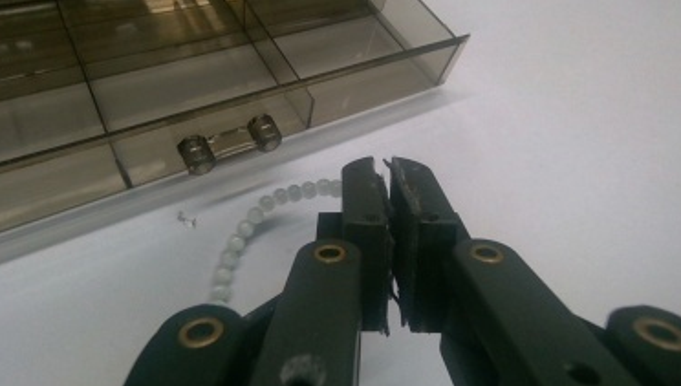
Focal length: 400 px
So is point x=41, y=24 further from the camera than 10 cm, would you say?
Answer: Yes.
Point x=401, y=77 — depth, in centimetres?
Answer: 17.2 cm.
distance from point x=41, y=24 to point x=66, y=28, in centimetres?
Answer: 1.0 cm.
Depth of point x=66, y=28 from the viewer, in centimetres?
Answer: 17.3 cm.
